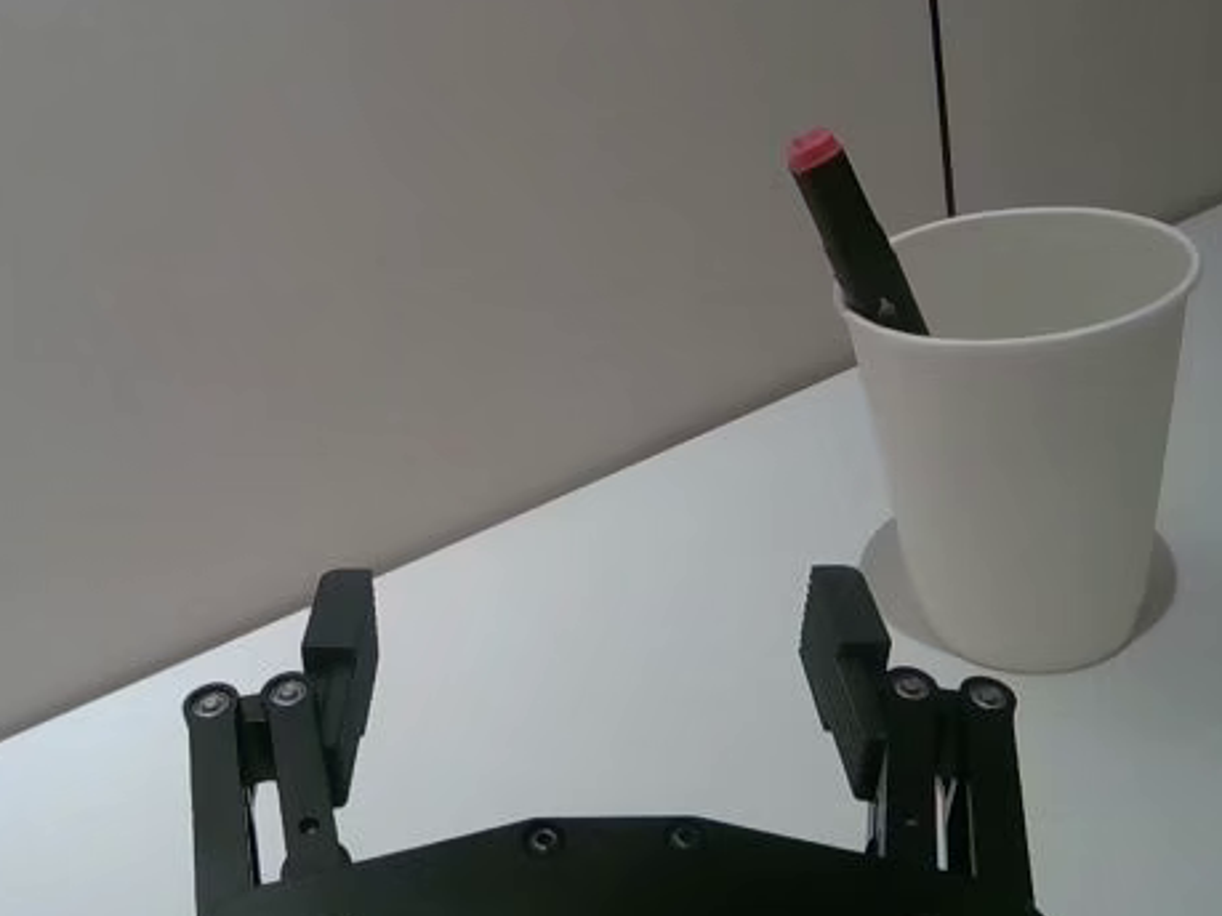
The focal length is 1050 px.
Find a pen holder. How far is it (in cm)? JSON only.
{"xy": [1023, 446], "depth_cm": 25.2}
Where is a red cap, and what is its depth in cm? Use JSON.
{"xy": [815, 153], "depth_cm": 25.4}
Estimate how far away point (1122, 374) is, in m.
0.24
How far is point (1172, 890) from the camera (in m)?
0.23
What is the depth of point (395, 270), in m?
0.39
